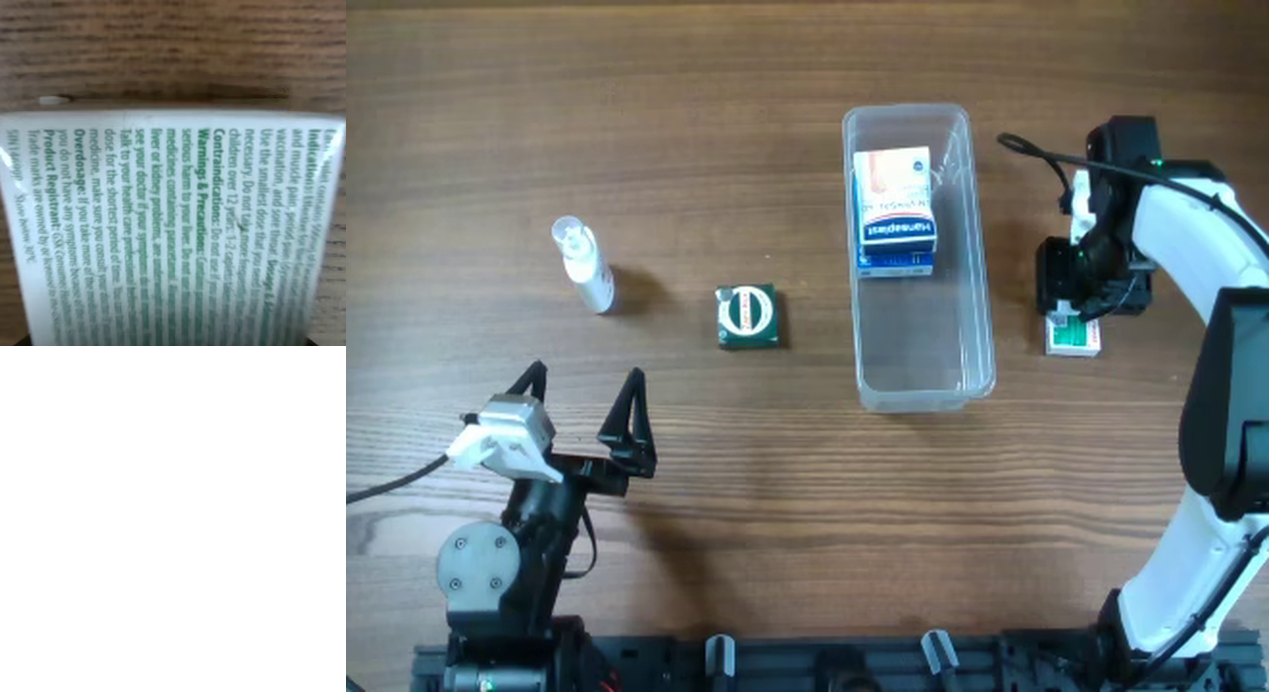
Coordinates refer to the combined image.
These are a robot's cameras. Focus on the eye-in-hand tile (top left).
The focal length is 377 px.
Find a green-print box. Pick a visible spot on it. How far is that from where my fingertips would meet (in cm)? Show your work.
Where the fingertips would meet: at (174, 344), depth ~ 9.5 cm
Green-print box: at (173, 232), depth ~ 5.8 cm
Forward = object depth - fingertip depth = 5.8 - 9.5 = -3.7 cm
Right of the fingertips ~ 0.0 cm
Down from the fingertips ~ -3.1 cm
Straight-line distance = sqrt(forward**2 + right**2 + down**2) = sqrt((-3.7)**2 + 0.0**2 + (-3.1)**2) = 4.8 cm
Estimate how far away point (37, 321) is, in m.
0.064
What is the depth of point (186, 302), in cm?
6.3
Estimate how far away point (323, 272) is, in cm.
9.3
